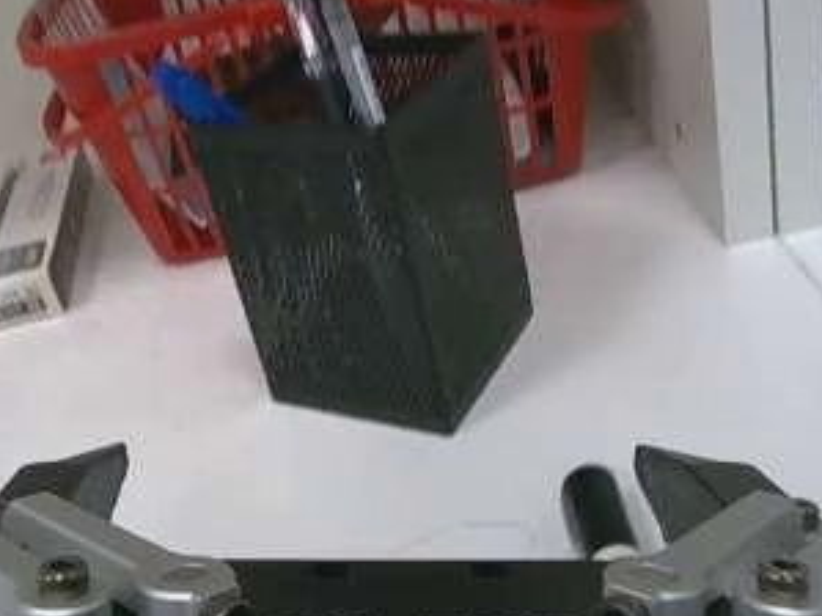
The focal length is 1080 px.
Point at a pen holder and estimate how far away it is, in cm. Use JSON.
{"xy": [378, 259], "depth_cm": 31.2}
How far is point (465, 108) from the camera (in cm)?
32.7
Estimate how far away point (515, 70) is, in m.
0.43
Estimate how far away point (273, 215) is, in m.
0.32
